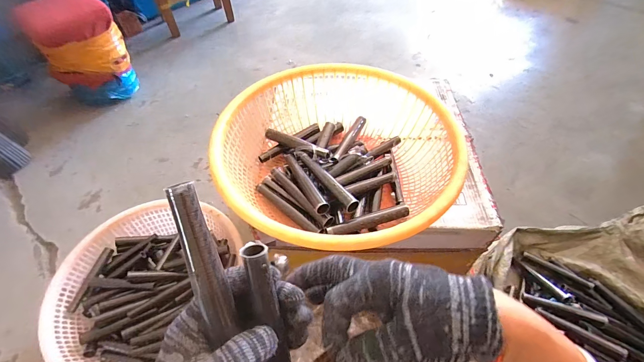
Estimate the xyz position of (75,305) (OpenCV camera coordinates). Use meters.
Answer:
(-0.539, 0.272, 0.666)

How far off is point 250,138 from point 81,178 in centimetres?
76.3

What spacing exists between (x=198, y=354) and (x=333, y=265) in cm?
11.8

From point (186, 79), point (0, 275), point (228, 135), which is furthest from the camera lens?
point (186, 79)

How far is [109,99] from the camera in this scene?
1145 mm

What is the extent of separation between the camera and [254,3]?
1.620 m

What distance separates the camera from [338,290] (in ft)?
0.748

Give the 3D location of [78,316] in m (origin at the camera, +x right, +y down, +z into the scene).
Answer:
(-0.531, 0.296, 0.663)

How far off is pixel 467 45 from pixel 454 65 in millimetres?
200

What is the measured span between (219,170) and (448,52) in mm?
1317

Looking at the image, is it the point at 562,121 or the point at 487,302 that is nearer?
the point at 487,302

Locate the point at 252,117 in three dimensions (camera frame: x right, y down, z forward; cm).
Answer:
(-13.3, -12.3, 58.9)

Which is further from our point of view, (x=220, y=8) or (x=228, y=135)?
(x=220, y=8)

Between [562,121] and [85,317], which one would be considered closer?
[85,317]

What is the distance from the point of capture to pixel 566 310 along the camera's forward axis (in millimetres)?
641

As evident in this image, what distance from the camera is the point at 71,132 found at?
1129 mm

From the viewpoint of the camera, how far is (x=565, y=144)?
3.313ft

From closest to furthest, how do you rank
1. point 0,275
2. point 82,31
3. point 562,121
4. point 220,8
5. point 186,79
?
1. point 0,275
2. point 82,31
3. point 562,121
4. point 186,79
5. point 220,8

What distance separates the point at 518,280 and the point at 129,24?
6.191 ft

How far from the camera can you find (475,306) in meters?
0.201

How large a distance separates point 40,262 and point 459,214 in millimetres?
1043

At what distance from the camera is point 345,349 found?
222 mm

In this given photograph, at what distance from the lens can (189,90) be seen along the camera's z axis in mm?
1207
